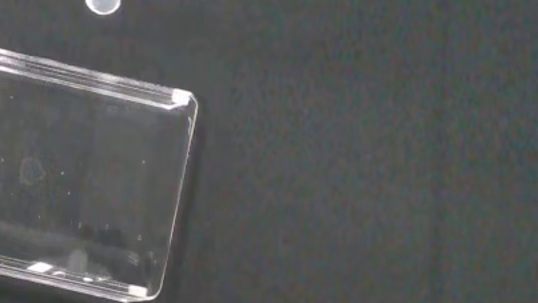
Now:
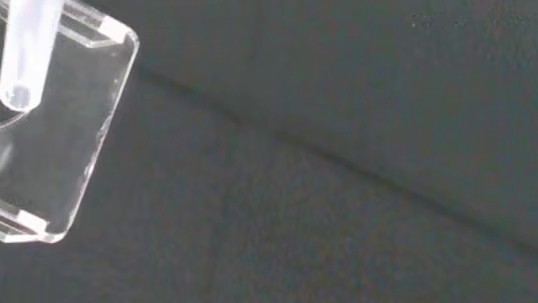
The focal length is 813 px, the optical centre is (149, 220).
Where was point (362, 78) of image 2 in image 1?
out of view
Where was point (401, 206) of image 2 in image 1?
out of view
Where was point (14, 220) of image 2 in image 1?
out of view
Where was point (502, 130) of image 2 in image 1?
out of view
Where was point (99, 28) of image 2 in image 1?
out of view
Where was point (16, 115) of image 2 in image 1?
out of view
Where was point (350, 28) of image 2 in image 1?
out of view
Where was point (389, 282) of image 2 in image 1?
out of view
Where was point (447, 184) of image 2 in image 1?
out of view
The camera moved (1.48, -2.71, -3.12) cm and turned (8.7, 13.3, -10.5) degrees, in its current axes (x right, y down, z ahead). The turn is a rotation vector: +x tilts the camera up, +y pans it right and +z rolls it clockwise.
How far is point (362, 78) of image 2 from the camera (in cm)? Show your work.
In image 1: out of view, so can't triangulate
Estimated depth ~ 57.6 cm
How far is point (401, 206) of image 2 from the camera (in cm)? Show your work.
In image 1: out of view, so can't triangulate
Estimated depth ~ 52.9 cm
